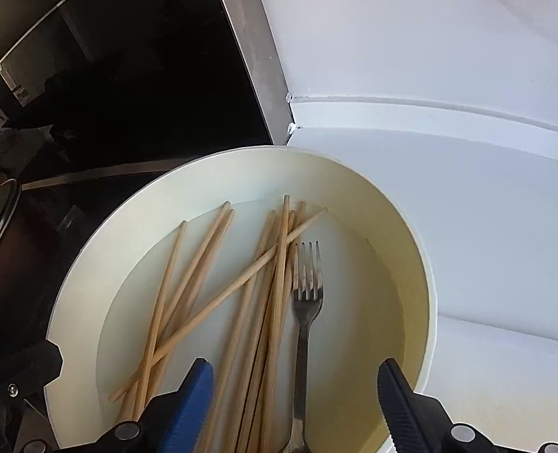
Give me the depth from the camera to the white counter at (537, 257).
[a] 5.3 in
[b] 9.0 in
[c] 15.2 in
[b]
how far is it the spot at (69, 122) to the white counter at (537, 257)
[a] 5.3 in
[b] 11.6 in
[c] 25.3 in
[c]
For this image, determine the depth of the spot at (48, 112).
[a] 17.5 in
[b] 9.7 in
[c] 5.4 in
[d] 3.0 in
[a]
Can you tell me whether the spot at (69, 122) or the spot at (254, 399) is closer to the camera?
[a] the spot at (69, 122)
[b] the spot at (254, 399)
[b]
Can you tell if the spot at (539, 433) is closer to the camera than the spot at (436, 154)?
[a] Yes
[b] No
[a]
